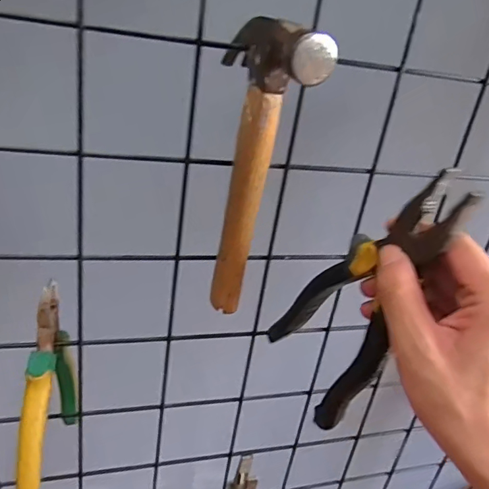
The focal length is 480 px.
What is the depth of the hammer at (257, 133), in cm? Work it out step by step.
Edge pixels: (323, 32), (212, 305)
Real size parallel to the image plane ≈ 17.8 cm
Apparent size = √((323 − 212)² + (305 − 32)²) = 295 px
Depth = focal length × real size ÷ apparent size = 480 × 17.8 ÷ 295 = 29.0 cm
